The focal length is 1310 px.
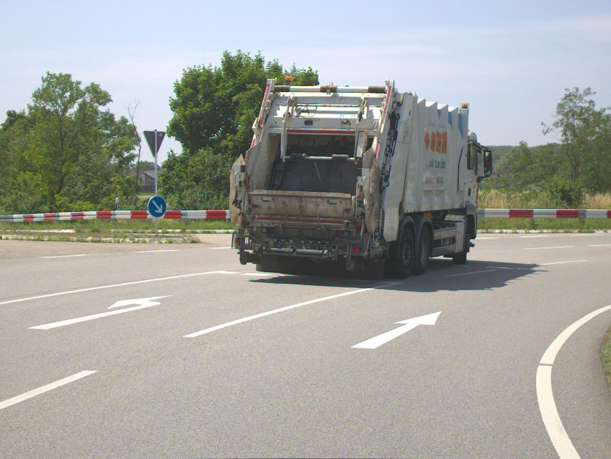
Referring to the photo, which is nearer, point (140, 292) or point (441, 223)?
point (140, 292)

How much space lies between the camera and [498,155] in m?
30.4

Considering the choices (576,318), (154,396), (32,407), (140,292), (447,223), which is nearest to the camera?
(32,407)

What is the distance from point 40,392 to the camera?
33.2ft

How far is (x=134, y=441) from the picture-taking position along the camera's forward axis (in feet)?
27.2

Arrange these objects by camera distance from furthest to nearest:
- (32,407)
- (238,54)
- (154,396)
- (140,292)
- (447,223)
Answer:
(238,54) → (447,223) → (140,292) → (154,396) → (32,407)

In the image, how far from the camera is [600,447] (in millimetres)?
8454

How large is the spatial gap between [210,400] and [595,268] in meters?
21.0

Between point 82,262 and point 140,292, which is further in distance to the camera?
point 82,262

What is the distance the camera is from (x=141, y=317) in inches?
630

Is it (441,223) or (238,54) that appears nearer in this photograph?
(441,223)

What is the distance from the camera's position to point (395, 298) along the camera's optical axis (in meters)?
19.9

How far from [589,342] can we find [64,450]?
8.36 m

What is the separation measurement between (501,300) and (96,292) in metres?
6.22

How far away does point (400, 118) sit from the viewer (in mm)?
23191

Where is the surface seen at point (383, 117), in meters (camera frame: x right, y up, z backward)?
(1.37, 1.94, -22.95)

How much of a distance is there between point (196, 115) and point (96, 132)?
12.5 metres

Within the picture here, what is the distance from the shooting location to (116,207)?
220ft

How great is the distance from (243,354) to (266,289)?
8345mm

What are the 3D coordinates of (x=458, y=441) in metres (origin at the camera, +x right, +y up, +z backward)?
(0.98, -1.35, -8.41)

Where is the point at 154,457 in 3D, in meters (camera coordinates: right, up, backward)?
(-0.88, -1.33, -7.66)

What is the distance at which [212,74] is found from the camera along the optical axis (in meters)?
66.5

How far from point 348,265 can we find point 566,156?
41390mm
